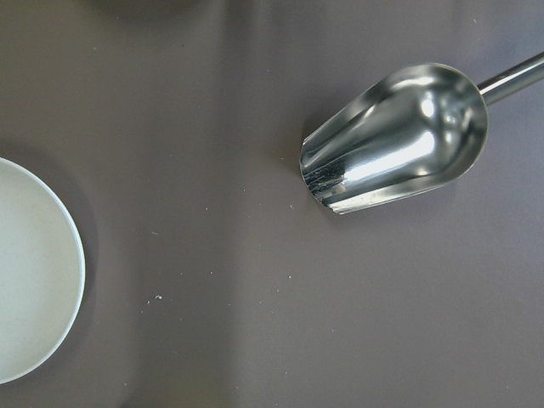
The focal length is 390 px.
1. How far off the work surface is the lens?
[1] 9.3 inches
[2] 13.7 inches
[2]
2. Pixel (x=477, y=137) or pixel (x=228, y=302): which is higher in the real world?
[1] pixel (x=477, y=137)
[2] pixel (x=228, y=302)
[1]
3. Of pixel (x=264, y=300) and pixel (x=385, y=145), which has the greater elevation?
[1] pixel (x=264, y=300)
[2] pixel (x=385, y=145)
[2]
